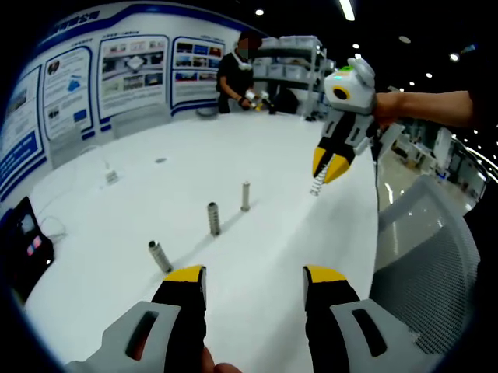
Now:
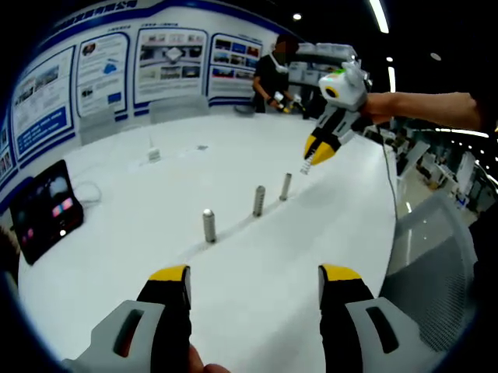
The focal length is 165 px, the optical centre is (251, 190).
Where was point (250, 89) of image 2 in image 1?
[214, 90]
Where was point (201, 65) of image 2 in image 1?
[163, 71]
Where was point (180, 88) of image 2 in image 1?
[144, 98]
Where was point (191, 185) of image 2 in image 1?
[147, 206]
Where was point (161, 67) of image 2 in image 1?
[123, 77]
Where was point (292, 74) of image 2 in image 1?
[256, 71]
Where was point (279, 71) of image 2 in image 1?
[242, 69]
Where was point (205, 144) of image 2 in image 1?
[163, 157]
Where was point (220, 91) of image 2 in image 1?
[184, 96]
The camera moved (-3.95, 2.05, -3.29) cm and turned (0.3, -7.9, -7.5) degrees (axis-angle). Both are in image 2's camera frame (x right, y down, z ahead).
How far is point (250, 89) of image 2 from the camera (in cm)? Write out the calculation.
Same point in image 1: (214, 90)
Lens distortion: too large to triangulate
Estimated depth ≈ 239.7 cm
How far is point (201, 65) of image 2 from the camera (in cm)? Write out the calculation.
Same point in image 1: (163, 71)
Lens distortion: too large to triangulate
Estimated depth ≈ 165.8 cm
